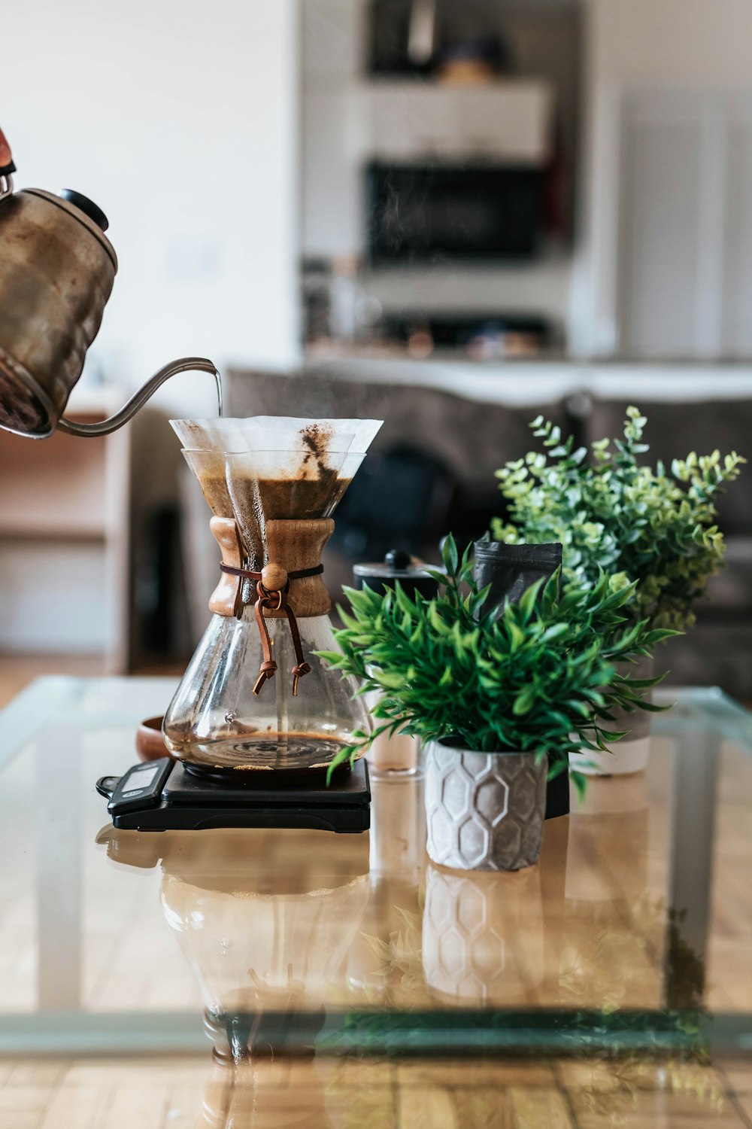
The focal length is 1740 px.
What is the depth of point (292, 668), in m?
1.140
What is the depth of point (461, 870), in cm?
106.5
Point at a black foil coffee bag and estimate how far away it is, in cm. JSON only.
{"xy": [510, 586], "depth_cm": 111.7}
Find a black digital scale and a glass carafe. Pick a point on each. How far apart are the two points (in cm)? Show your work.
Black digital scale: pixel (237, 801), depth ≈ 111.6 cm
Glass carafe: pixel (268, 600), depth ≈ 112.0 cm
Gap across the image ≈ 13.1 cm
Depth gap = 112.0 - 111.6 = 0.4 cm
Distance = √(gap across the image² + depth gap²) = √(13.1² + 0.4²) = 13.1 cm
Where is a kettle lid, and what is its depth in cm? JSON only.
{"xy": [79, 214], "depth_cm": 103.0}
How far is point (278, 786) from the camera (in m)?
1.134
